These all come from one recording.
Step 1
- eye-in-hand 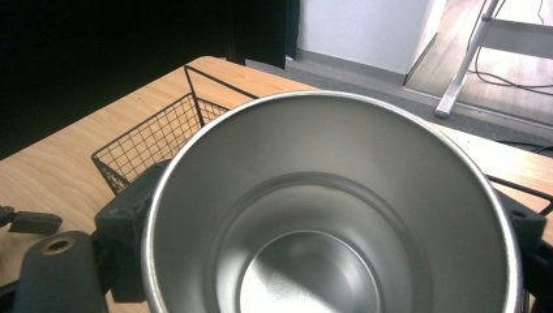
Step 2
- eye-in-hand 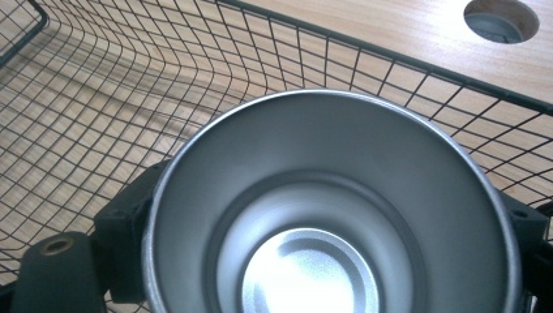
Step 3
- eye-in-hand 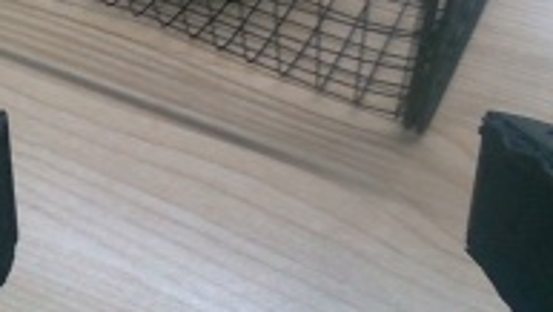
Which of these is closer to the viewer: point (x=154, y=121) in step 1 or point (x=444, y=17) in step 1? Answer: Point (x=154, y=121) in step 1.
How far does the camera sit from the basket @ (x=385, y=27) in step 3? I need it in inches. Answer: 8.8 in.
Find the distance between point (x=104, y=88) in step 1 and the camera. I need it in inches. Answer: 41.3 in.
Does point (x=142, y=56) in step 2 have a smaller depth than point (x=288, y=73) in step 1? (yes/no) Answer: Yes.
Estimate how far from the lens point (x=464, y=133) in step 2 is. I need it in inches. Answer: 6.8 in.
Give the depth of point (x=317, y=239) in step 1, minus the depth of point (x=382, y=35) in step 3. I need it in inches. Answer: -4.8 in.
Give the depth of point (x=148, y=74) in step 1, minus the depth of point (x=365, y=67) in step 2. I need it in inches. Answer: 38.7 in.
